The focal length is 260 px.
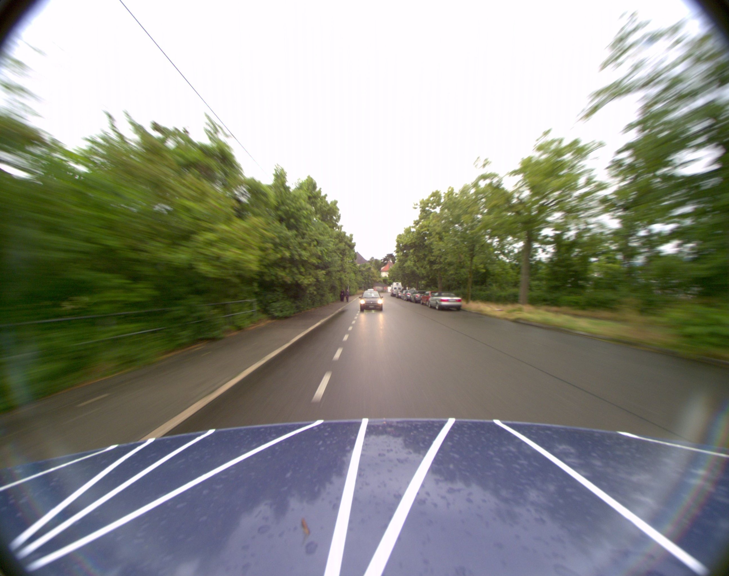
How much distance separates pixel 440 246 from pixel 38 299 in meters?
23.5

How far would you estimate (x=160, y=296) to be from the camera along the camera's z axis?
600 cm

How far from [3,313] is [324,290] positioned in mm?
18934

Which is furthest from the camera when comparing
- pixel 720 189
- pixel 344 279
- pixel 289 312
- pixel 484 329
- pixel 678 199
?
pixel 344 279

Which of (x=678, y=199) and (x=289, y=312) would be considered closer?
(x=678, y=199)

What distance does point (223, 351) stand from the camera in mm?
6787

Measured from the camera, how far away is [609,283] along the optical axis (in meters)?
15.4

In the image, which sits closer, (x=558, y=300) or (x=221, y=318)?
(x=221, y=318)

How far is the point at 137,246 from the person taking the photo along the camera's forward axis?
4.89 metres

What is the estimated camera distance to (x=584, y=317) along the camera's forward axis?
13.3 metres

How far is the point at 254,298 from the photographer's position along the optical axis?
11.7 metres

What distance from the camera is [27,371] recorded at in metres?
3.62

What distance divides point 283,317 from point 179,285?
20.0ft

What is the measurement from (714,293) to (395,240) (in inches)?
853

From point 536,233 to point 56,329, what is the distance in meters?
18.3

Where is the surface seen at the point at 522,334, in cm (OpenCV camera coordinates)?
(569, 159, 932)

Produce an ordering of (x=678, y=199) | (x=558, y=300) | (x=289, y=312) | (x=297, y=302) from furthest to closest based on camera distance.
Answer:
(x=558, y=300), (x=297, y=302), (x=289, y=312), (x=678, y=199)

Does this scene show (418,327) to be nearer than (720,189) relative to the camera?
No

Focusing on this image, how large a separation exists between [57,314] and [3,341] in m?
0.98

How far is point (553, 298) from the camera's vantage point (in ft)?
53.8

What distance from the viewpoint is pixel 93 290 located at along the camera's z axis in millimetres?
4427

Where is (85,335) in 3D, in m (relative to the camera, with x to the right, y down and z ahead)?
(-4.83, 0.77, 4.40)

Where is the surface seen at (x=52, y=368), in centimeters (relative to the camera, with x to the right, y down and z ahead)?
(-461, 114, 376)
